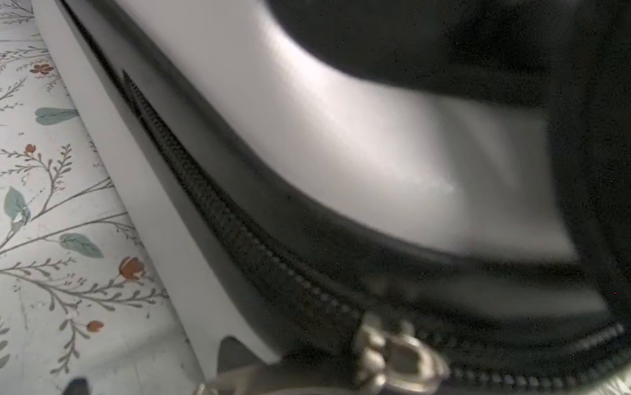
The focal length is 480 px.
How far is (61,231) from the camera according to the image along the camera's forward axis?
21.0 cm

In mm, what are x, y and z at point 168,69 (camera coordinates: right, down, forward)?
(-34, -27, 104)

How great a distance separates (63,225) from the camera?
21.3 centimetres

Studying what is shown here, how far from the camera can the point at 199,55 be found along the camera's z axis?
0.310ft

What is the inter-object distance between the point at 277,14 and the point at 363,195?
3.0 cm

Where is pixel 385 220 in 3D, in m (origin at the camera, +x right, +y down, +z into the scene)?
(0.009, 0.003, 0.080)

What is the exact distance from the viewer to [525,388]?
0.097 metres

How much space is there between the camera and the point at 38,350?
0.564 ft

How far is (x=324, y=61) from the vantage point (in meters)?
0.077

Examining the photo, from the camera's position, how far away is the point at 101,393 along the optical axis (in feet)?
0.559

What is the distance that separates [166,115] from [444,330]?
6.7cm

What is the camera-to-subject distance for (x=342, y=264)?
0.086 m

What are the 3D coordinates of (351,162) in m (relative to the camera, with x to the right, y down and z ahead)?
(0.005, -0.005, 0.078)

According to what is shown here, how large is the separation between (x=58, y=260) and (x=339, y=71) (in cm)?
17.6

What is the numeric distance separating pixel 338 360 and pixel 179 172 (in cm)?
5.6

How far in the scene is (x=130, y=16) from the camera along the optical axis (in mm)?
117

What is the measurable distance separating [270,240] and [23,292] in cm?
14.7
